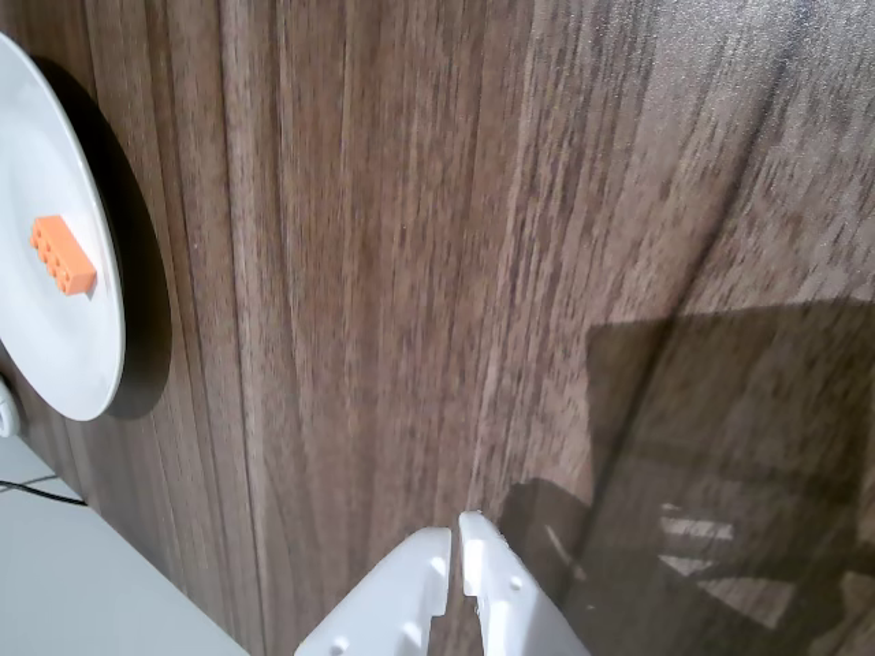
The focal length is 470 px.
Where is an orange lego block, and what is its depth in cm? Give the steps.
Location: (63, 256)
Opposite edges: (47, 265), (79, 245)
Span in pixels = sqrt((79 - 47)**2 + (265 - 245)**2) = 38 px
Physical span ~ 1.7 cm
Depth = focal length * physical span / span in pixels = 470 * 1.7 / 38 = 21.0 cm
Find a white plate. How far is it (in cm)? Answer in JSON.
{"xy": [55, 152], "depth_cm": 21.4}
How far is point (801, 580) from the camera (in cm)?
9.5
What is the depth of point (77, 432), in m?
0.350
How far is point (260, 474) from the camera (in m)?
0.211
